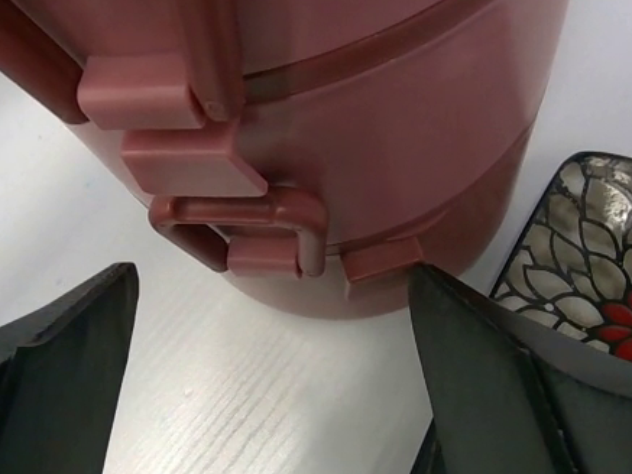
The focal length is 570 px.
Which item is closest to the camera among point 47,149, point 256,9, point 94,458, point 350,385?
point 256,9

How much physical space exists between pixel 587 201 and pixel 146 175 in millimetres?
173

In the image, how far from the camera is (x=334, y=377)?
0.750 ft

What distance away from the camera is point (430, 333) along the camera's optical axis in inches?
5.32

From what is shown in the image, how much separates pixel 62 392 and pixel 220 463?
0.139 meters

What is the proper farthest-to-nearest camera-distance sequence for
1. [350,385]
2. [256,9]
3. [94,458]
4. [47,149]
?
[47,149] > [350,385] > [94,458] > [256,9]

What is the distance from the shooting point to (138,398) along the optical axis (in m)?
0.240

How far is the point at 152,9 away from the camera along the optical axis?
2.98 inches

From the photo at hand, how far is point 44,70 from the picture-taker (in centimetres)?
8.7

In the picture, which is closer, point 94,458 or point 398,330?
point 94,458

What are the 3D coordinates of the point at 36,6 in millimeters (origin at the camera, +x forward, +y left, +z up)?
(78, 41, 34)

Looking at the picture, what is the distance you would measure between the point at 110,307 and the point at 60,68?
0.193 ft

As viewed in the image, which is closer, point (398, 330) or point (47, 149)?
point (398, 330)

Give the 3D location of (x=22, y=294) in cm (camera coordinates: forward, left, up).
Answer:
(27.2, 14.5, -2.8)

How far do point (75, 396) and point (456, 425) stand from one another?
7.5 centimetres

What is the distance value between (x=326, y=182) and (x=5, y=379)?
7.1cm

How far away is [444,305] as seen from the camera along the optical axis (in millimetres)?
124

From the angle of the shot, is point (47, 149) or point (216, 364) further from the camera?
point (47, 149)

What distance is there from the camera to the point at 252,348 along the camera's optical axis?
0.239 meters

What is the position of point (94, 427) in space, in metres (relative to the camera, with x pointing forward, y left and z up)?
(0.117, 0.046, -0.040)

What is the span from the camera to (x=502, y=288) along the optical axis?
20.7 centimetres

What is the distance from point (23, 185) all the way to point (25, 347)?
24.4cm

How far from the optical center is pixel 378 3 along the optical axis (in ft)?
0.275
